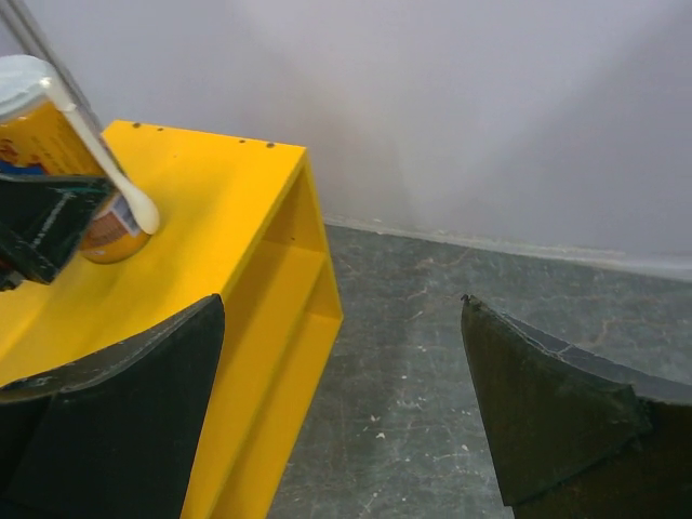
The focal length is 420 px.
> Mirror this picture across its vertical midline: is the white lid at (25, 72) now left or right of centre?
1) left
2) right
2
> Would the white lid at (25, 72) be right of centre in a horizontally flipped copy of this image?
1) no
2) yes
2
